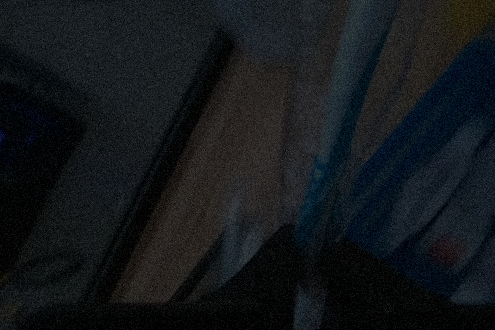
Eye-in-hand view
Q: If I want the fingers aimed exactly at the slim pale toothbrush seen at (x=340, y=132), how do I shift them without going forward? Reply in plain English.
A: The move is 0.6 centimeters to the right and 3.9 centimeters up.
